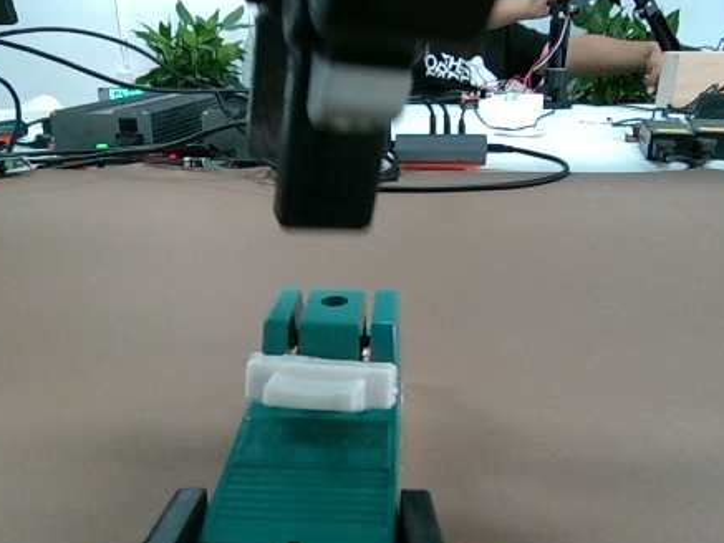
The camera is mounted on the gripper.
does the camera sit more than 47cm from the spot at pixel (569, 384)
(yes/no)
No.

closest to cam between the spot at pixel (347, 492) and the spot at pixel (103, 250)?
The spot at pixel (347, 492).

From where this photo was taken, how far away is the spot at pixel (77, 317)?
31.5cm.

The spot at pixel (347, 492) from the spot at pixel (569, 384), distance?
13.4cm.

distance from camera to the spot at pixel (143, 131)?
70.4cm.

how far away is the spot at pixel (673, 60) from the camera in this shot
112.4cm.

